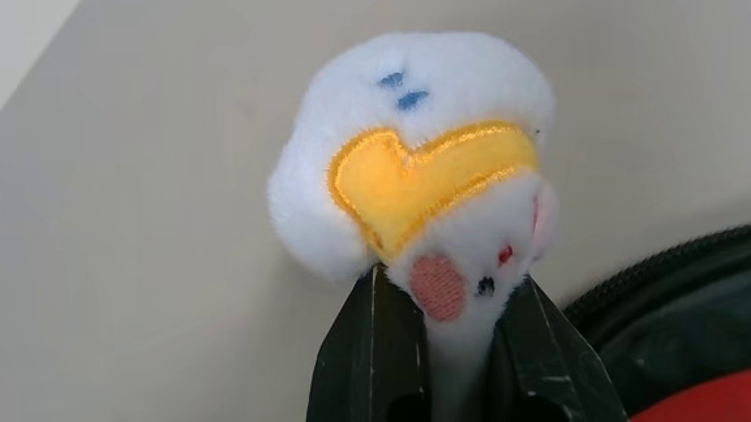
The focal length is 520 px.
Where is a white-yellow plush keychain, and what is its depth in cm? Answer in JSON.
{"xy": [419, 150], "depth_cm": 7.4}
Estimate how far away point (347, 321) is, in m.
0.070
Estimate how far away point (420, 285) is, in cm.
6.9
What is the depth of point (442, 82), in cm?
7.8
